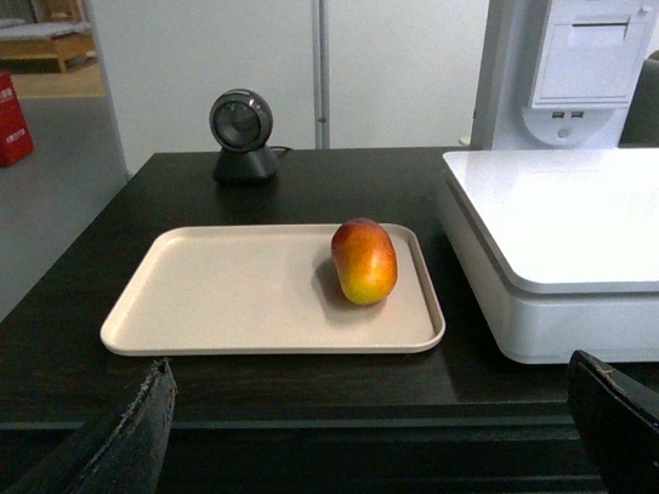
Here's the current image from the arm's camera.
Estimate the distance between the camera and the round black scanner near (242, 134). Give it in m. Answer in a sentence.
From the lens, the round black scanner near (242, 134) is about 0.718m away.
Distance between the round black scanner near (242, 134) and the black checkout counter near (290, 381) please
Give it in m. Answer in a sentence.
The round black scanner near (242, 134) and the black checkout counter near (290, 381) sit about 0.441m from each other.
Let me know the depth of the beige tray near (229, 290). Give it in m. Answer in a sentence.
As far as I can tell, the beige tray near (229, 290) is 0.491m from the camera.
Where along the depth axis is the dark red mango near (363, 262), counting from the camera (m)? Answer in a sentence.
In camera coordinates, the dark red mango near (363, 262) has a depth of 0.442m.
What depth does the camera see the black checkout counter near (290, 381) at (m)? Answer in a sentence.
The black checkout counter near (290, 381) has a depth from the camera of 0.387m.
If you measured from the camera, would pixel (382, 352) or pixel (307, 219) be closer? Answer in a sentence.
Of pixel (382, 352) and pixel (307, 219), the one in front from the camera's view is pixel (382, 352).
